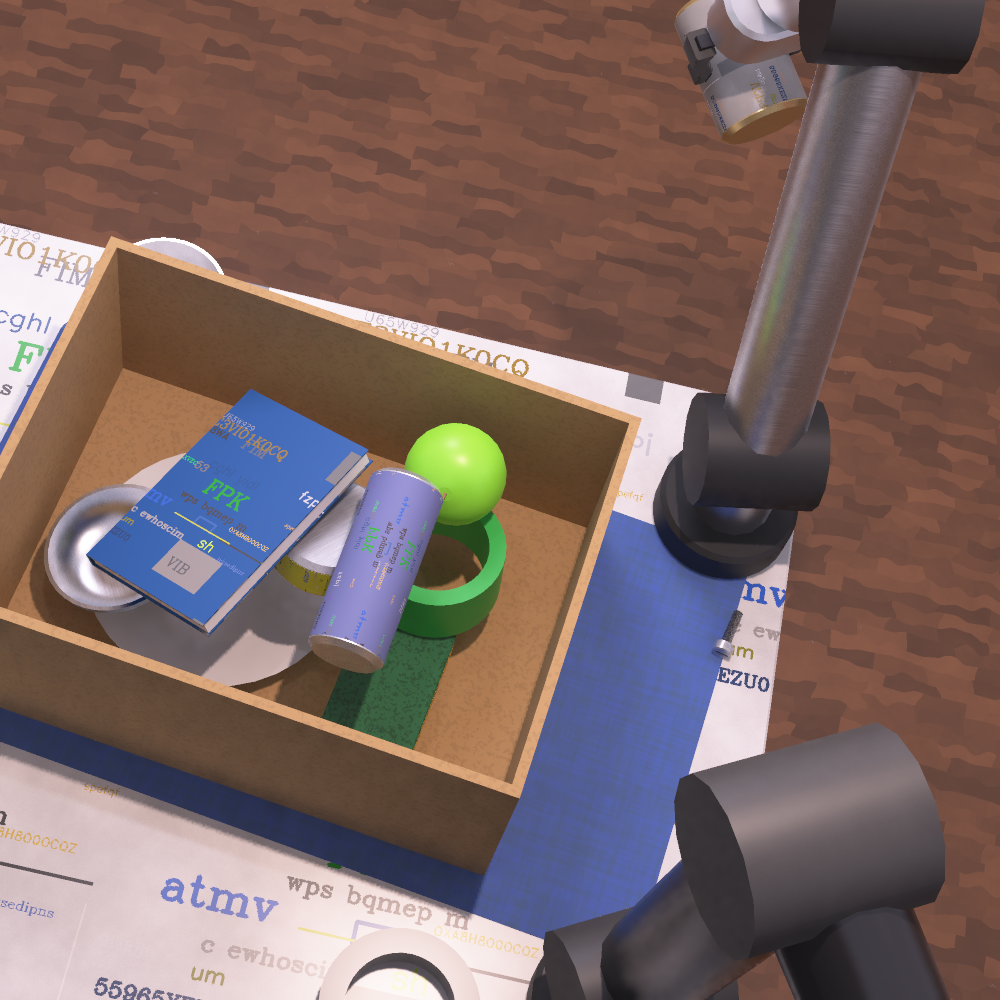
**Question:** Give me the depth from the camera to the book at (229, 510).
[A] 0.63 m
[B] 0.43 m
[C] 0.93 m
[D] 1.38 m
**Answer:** D

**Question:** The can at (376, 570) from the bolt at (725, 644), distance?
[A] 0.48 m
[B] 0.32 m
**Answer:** B

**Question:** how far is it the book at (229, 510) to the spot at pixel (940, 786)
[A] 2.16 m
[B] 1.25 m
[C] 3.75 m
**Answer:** B

